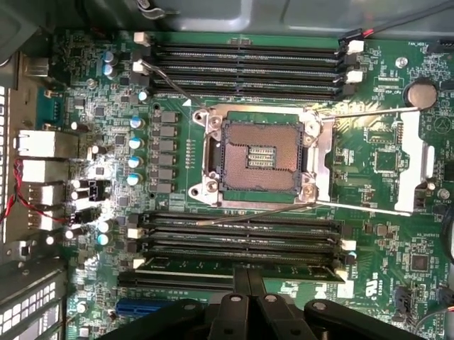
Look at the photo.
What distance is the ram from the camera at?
19.1 cm
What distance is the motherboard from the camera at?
20.4 cm
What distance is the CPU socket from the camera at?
20.6 cm
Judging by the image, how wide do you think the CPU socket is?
6.1 cm
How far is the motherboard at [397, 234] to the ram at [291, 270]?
8.6 cm
